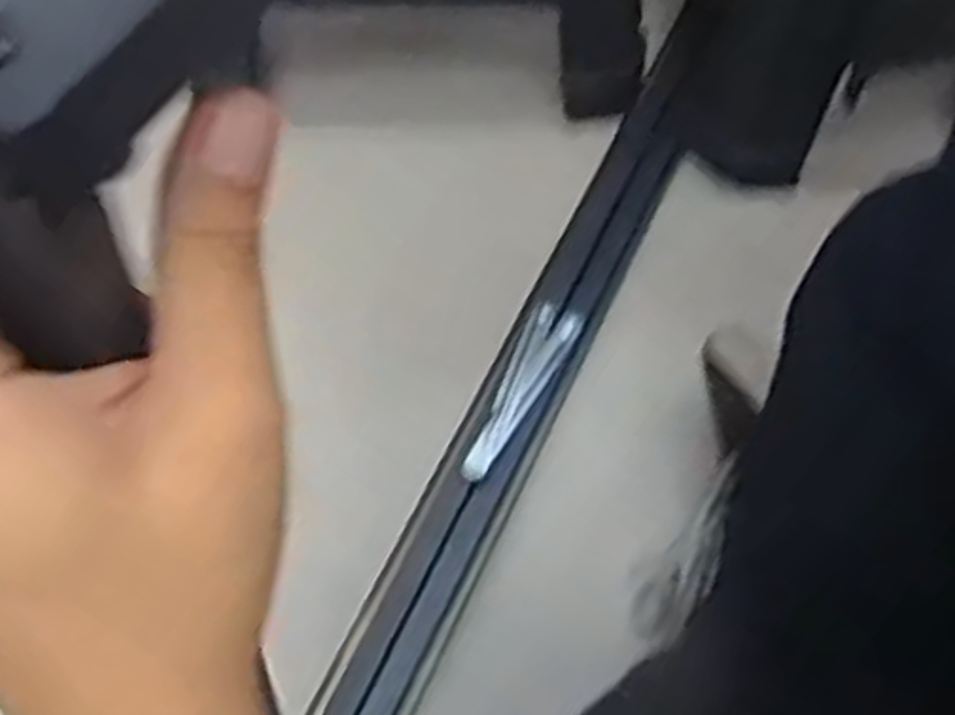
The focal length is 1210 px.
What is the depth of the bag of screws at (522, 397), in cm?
80.8
